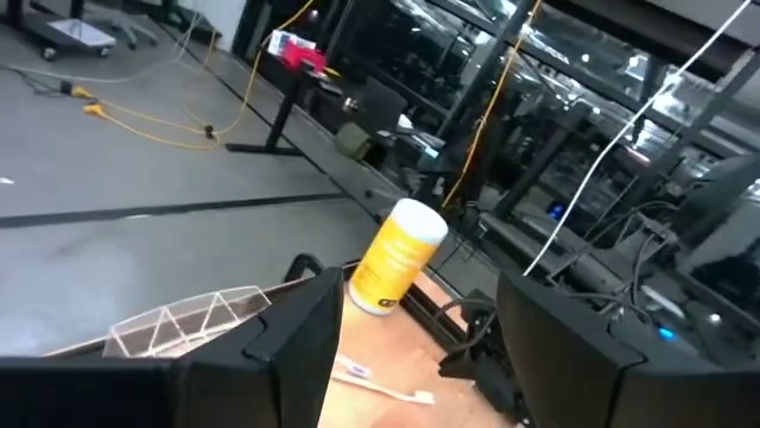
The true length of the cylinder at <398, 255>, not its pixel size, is 23.2 cm.
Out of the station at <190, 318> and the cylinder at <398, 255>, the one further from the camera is the cylinder.
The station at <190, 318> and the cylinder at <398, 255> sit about 35.0 cm from each other.
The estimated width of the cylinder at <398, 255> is 10.4 cm.
